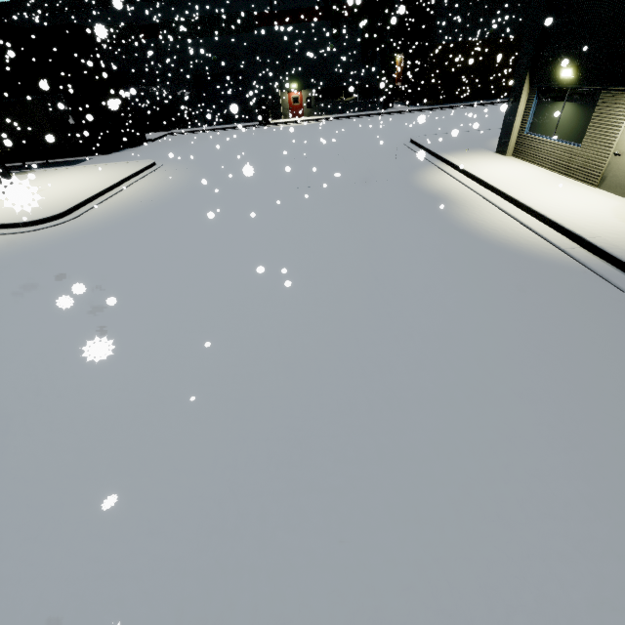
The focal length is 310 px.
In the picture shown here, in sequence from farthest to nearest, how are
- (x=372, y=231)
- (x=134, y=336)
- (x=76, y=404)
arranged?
(x=372, y=231) > (x=134, y=336) > (x=76, y=404)

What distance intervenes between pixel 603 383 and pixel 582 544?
2256mm

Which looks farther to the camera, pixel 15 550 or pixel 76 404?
pixel 76 404

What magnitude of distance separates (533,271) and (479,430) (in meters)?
4.29

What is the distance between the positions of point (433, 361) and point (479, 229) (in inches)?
210

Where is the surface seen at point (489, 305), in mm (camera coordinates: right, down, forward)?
(3199, -132, 5641)

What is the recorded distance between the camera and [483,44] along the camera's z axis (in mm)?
30422

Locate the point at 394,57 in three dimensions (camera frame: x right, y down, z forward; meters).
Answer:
(8.21, -25.72, 31.47)

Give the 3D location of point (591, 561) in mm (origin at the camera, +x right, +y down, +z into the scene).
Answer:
(2406, 2145, 2697)

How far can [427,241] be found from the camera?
7.90 meters

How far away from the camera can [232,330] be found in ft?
18.5

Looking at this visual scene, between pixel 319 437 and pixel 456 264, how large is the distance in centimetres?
508

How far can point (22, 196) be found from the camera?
5.47 feet

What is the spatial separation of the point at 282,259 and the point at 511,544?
21.4ft

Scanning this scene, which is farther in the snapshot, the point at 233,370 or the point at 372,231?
the point at 372,231

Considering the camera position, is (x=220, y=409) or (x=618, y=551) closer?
(x=618, y=551)

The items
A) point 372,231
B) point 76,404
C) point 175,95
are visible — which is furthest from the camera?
point 175,95

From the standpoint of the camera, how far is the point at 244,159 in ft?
61.0

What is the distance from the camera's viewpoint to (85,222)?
450 inches

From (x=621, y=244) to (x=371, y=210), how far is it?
6035 millimetres

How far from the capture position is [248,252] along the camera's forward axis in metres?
8.24

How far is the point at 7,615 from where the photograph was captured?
271 cm

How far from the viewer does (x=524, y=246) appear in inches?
287
